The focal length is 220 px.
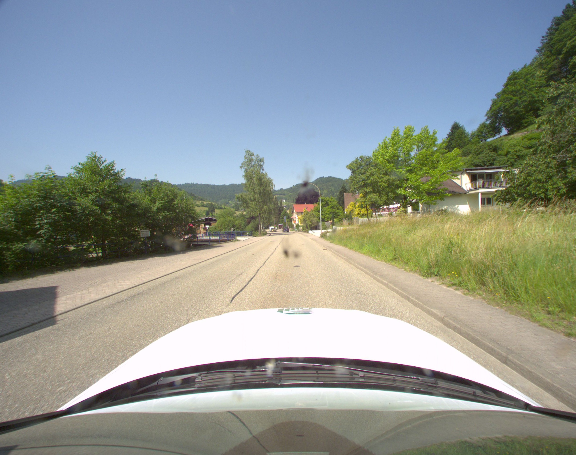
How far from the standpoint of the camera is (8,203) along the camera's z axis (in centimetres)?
1103

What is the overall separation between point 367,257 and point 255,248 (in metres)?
10.3

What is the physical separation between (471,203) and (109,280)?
34385 millimetres

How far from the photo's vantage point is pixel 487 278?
14.2ft

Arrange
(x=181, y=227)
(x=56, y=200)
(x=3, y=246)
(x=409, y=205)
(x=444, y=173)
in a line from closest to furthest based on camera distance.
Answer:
(x=3, y=246) < (x=56, y=200) < (x=181, y=227) < (x=444, y=173) < (x=409, y=205)

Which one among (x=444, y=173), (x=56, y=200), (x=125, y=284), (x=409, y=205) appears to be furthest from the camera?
(x=409, y=205)

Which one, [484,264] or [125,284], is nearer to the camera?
[484,264]

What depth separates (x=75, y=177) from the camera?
1285 cm

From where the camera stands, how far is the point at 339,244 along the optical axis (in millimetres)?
16044

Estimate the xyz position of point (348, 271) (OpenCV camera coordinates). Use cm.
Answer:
(194, 152, 738)

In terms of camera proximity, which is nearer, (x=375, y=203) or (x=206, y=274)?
(x=206, y=274)

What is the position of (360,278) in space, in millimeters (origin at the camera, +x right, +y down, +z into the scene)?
(2020, 1514, 6392)

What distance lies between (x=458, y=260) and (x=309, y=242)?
16302mm

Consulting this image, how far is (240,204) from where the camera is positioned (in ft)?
141

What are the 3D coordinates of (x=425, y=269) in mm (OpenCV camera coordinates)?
(3681, 1186, 5934)

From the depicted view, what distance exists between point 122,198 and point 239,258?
1019 centimetres

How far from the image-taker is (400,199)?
80.8ft

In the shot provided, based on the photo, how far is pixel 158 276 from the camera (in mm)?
7600

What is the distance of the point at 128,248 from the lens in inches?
643

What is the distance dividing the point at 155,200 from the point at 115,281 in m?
12.7

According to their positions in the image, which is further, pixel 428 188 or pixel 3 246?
pixel 428 188

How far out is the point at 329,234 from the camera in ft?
79.8

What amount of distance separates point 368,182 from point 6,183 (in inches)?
994
